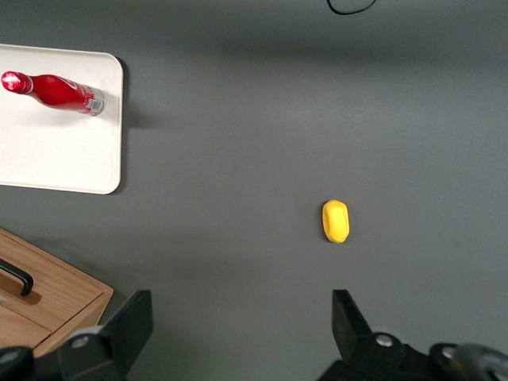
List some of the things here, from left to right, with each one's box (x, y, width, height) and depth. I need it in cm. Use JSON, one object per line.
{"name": "white tray", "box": [0, 44, 123, 150], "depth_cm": 60.0}
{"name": "wooden drawer box", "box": [0, 229, 113, 127], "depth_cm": 54.2}
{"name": "red bottle", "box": [2, 71, 104, 45], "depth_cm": 46.5}
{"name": "yellow plastic object", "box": [322, 200, 27, 43], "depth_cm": 56.1}

